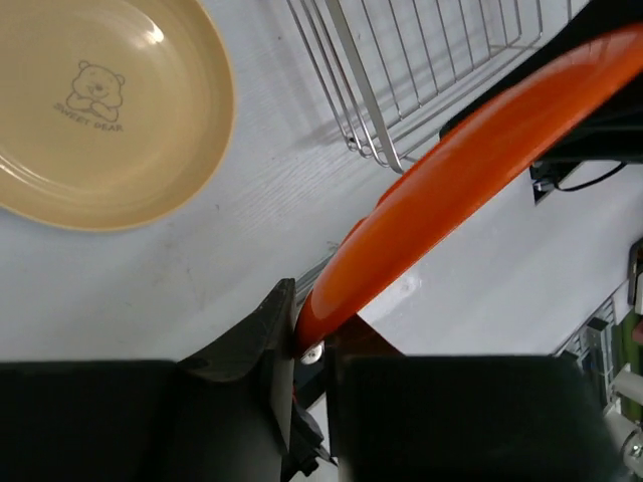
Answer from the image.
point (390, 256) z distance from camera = 9.2cm
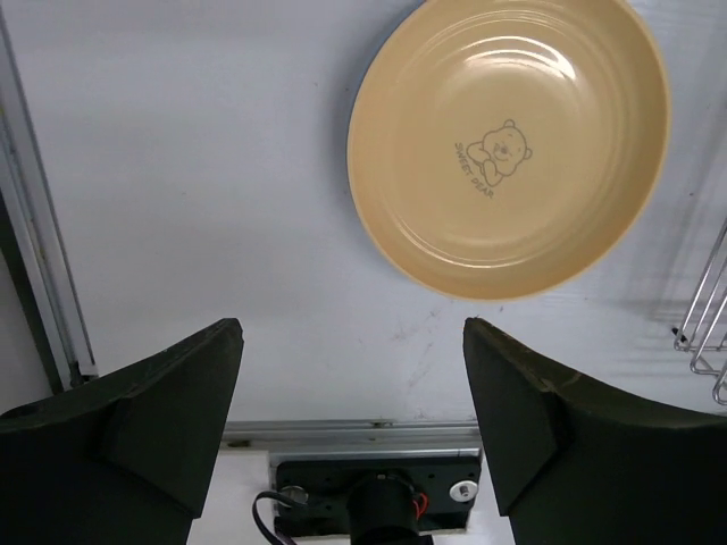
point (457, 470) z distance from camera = 44.0cm
